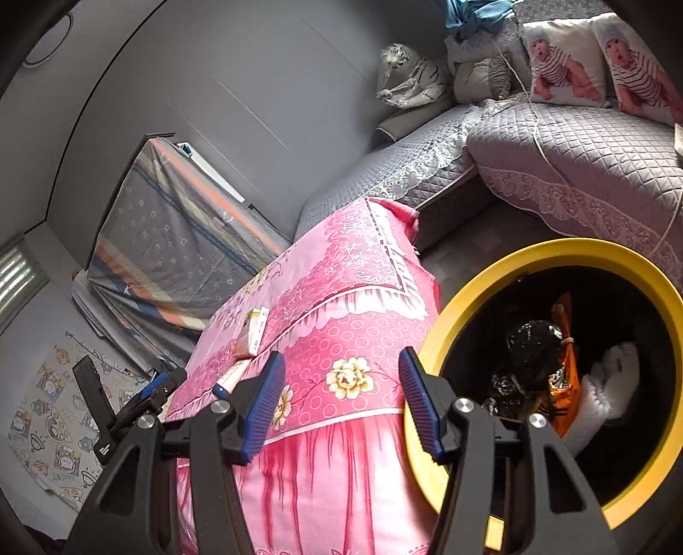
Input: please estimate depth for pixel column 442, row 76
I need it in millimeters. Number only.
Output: 1248
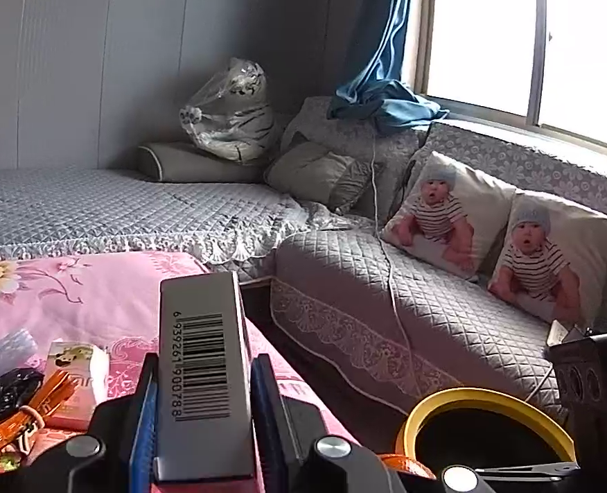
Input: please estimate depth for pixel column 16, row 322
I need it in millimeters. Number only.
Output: 427
